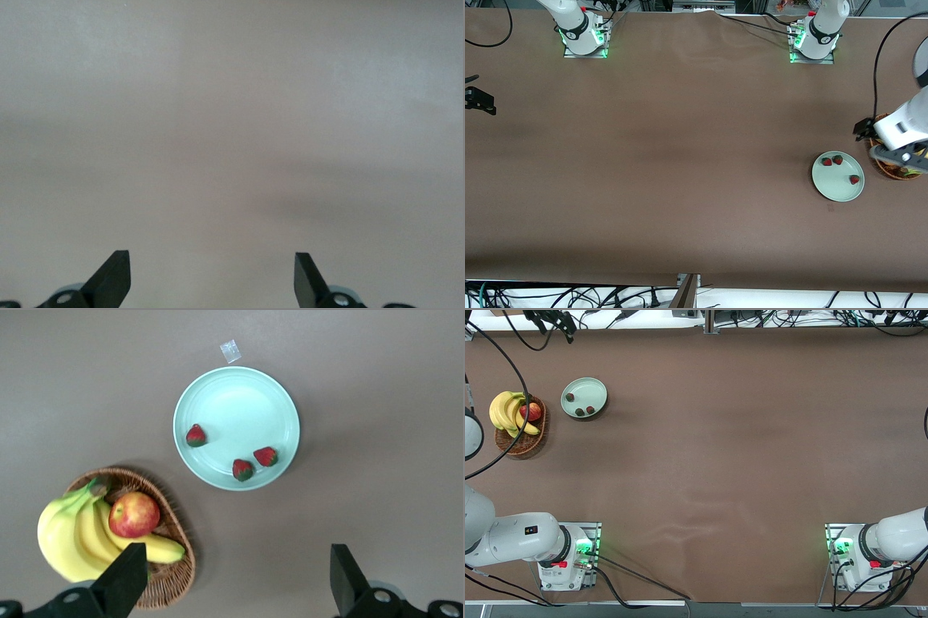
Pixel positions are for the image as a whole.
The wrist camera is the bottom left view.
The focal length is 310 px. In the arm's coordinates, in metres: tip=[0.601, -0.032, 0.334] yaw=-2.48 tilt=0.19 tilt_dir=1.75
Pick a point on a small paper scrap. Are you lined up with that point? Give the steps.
Small paper scrap: pixel (230, 352)
Spot straight below the gripper: (271, 417)
Gap right in the image ≈ -0.062 m
Gap up in the image ≈ 0.101 m
Image right, in the arm's axes = (cos(yaw), sin(yaw)) = (cos(-2.48), sin(-2.48)) = (-0.789, -0.614)
Image up, in the arm's axes = (-sin(yaw), cos(yaw)) = (0.614, -0.789)
Move = gap right × image right + gap up × image up = -0.062 × (-0.789, -0.614) + 0.101 × (0.614, -0.789) = (0.111, -0.042) m
Target = tip + move = (0.601, -0.032) + (0.111, -0.042) = (0.712, -0.074) m
Length of the move = √(0.111² + (-0.042)²) = 0.119 m
Lined up (within 0.02 m)? 0.119 ≥ 0.02, so no
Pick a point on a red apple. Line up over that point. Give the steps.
Red apple: pixel (134, 514)
Spot straight below the gripper: (271, 417)
Gap right in the image ≈ -0.210 m
Gap up in the image ≈ -0.138 m
Image right, in the arm's axes = (cos(yaw), sin(yaw)) = (cos(-2.48), sin(-2.48)) = (-0.789, -0.614)
Image up, in the arm's axes = (-sin(yaw), cos(yaw)) = (0.614, -0.789)
Move = gap right × image right + gap up × image up = -0.210 × (-0.789, -0.614) + (-0.138) × (0.614, -0.789) = (0.081, 0.238) m
Target = tip + move = (0.601, -0.032) + (0.081, 0.238) = (0.682, 0.206) m
Length of the move = √(0.081² + 0.238²) = 0.251 m
Lined up before moving (within 0.02 m)? 0.251 ≥ 0.02, so no
